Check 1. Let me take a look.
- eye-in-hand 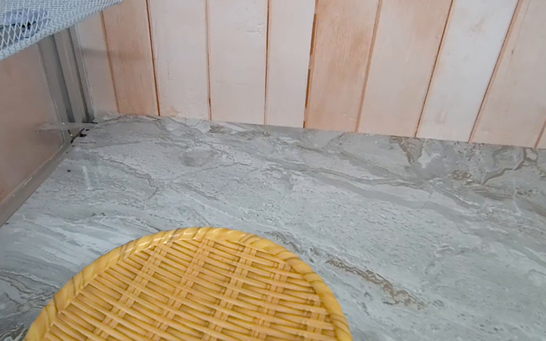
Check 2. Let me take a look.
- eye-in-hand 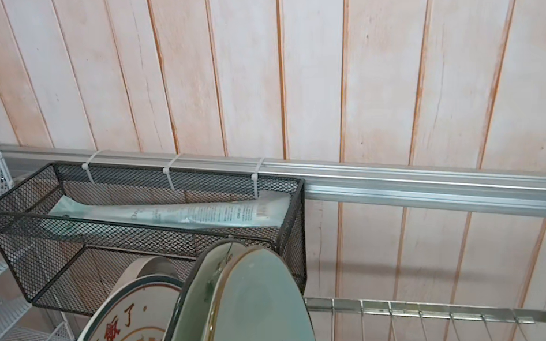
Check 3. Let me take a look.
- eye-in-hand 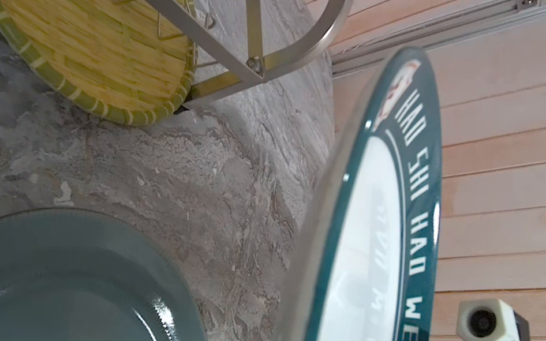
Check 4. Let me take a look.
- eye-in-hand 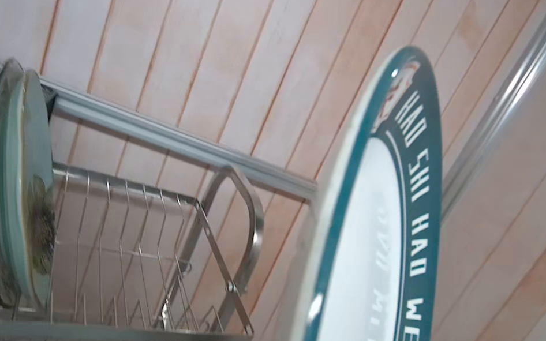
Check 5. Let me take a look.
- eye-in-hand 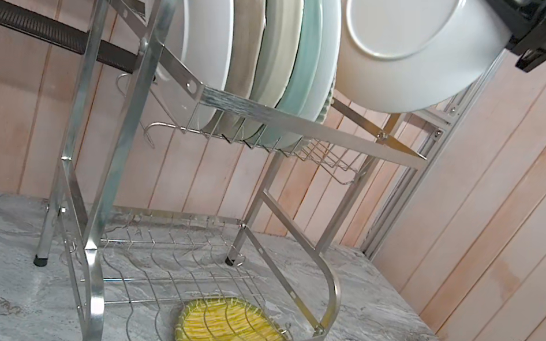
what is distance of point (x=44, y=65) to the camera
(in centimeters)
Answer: 56.8 centimeters
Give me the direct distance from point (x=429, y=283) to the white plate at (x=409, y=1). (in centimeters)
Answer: 74.3 centimeters
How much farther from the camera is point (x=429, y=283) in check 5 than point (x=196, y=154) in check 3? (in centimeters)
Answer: 61.0 centimeters
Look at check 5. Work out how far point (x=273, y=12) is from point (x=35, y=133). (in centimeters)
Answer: 48.1 centimeters
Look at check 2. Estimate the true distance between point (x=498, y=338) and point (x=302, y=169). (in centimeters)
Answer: 33.7 centimeters
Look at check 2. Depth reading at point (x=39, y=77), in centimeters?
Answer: 49.0 centimeters
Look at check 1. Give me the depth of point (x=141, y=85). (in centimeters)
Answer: 48.5 centimeters
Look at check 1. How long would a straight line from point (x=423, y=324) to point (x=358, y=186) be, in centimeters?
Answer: 14.6 centimeters
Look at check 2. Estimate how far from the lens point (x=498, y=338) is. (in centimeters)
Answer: 49.7 centimeters
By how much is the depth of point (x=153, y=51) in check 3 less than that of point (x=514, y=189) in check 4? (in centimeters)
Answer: 45.3 centimeters
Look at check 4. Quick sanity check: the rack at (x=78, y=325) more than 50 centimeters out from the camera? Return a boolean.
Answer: false
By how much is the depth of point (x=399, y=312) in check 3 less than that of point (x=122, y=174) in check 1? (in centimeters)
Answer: 16.9 centimeters
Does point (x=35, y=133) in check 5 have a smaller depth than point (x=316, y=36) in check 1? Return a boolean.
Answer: false
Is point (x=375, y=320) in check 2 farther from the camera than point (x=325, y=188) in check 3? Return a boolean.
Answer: true
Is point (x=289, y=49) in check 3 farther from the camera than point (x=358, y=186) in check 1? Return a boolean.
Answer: false
